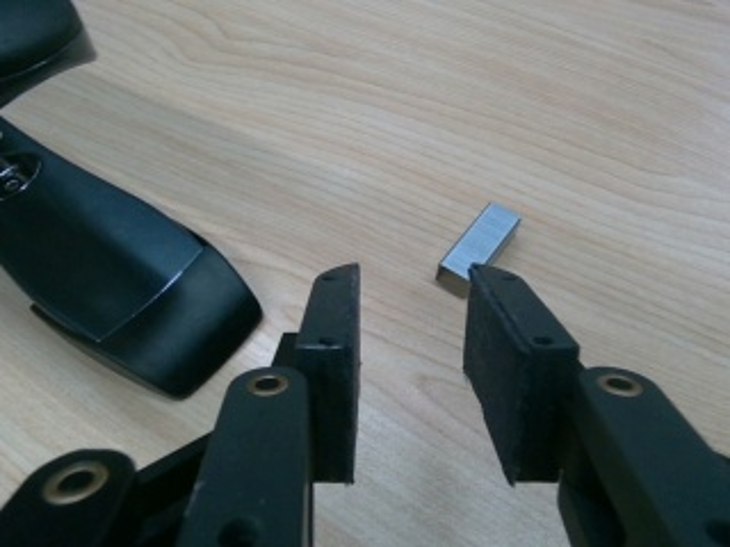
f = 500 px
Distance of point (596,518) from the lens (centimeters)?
6.3 centimeters

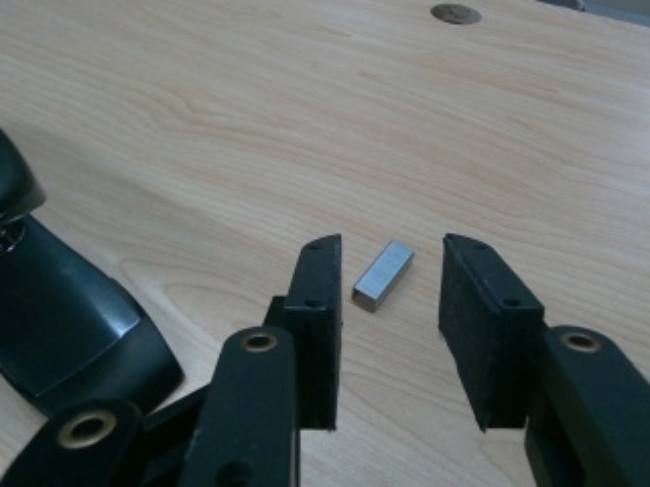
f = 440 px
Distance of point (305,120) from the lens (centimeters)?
29.5 centimeters

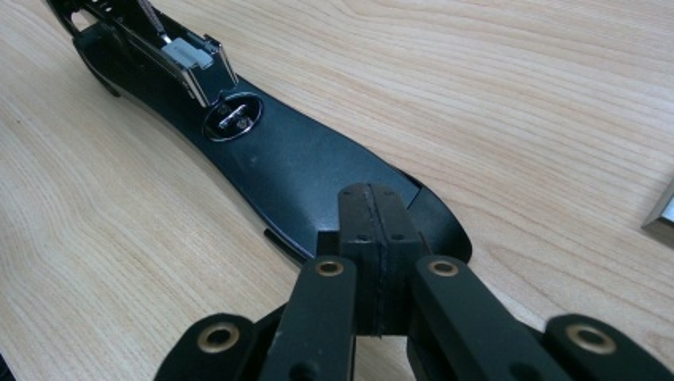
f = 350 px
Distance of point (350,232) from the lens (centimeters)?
7.5 centimeters

